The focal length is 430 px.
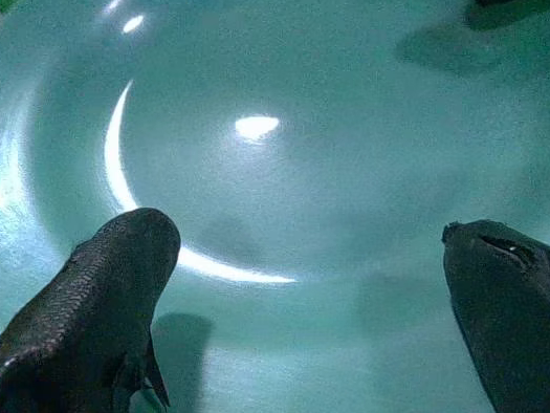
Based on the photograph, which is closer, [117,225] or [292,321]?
[117,225]

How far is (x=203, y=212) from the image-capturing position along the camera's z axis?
5.27 inches

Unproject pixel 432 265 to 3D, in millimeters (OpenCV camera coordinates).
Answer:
(40, 15, 107)

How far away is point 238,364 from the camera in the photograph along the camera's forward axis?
0.100 meters

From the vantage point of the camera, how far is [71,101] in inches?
6.36

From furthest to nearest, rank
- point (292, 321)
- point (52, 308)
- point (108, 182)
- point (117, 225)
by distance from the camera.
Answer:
1. point (108, 182)
2. point (292, 321)
3. point (117, 225)
4. point (52, 308)

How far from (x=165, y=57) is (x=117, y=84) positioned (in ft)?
0.073

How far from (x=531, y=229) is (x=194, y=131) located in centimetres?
10.9

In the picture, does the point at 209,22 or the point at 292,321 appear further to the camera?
the point at 209,22

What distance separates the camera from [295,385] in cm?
9.4

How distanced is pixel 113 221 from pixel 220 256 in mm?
44

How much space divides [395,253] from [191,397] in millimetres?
62

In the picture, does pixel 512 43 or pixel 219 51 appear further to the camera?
pixel 219 51

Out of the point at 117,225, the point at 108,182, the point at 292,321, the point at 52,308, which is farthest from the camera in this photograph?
the point at 108,182

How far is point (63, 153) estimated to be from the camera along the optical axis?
15.0 centimetres

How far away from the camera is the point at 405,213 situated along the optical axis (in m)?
0.119

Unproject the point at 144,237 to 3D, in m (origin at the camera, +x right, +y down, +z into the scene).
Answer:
(-0.026, 0.006, 0.086)

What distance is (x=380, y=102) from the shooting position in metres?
0.141

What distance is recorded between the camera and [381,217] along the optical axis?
0.121 m

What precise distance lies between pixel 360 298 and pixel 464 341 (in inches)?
1.01

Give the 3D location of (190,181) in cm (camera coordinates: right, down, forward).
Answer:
(-2.8, -0.8, 14.1)

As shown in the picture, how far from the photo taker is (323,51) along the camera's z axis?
0.157 meters

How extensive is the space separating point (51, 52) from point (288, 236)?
0.399 ft
